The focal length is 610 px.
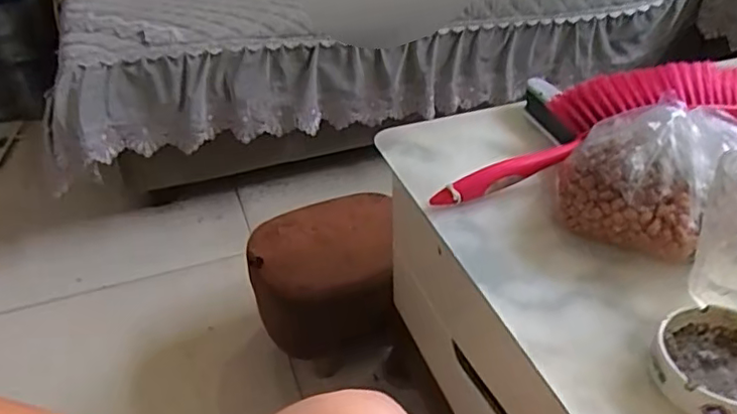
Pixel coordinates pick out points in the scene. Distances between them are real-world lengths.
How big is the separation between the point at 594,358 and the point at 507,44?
3.659ft

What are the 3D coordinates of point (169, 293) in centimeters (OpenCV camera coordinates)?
(-40.5, 17.7, 125.3)

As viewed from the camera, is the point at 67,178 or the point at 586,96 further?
the point at 67,178

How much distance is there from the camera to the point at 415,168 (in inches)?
29.38

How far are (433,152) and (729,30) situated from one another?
1168mm

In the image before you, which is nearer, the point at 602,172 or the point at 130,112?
the point at 602,172

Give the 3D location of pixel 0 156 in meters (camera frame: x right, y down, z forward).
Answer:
(-0.993, -0.136, 1.668)

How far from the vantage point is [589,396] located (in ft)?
1.50

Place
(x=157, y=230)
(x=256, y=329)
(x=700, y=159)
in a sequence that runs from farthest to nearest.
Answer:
1. (x=157, y=230)
2. (x=256, y=329)
3. (x=700, y=159)

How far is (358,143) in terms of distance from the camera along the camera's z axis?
1.42m

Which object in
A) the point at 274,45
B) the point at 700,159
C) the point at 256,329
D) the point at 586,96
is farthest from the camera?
the point at 274,45

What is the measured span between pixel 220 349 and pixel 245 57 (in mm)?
578

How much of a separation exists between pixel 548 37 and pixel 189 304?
104.1 centimetres

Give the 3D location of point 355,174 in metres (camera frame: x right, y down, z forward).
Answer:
(-0.032, -0.080, 1.519)

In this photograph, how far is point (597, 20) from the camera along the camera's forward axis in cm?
151.4

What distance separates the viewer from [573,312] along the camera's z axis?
528 millimetres

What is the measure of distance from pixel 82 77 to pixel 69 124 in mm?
92

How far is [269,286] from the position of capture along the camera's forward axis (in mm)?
900

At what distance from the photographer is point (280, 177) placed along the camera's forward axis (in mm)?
1509

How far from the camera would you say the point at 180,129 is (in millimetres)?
1253

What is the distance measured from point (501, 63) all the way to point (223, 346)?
917 millimetres

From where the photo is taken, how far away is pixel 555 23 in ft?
4.85

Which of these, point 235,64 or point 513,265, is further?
point 235,64
